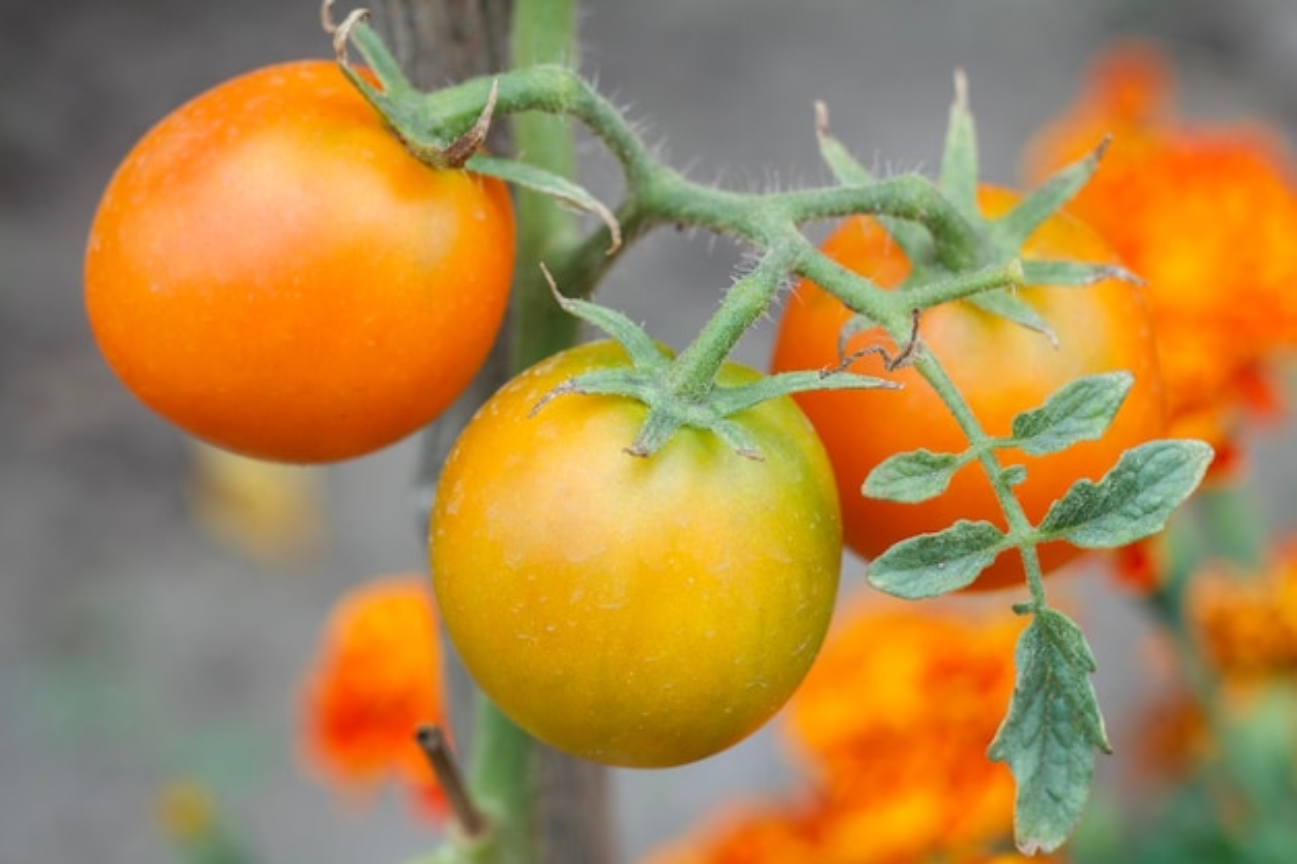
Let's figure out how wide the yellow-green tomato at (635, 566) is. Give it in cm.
Approximately 5.9 cm.
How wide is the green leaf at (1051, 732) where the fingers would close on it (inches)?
roughly 0.6 in
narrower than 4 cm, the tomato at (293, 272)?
no
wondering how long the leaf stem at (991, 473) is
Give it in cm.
About 4.5 cm, I think.
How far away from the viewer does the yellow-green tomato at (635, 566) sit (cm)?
34.2 cm or so.
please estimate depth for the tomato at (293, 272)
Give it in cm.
I'd say 36.0 cm.
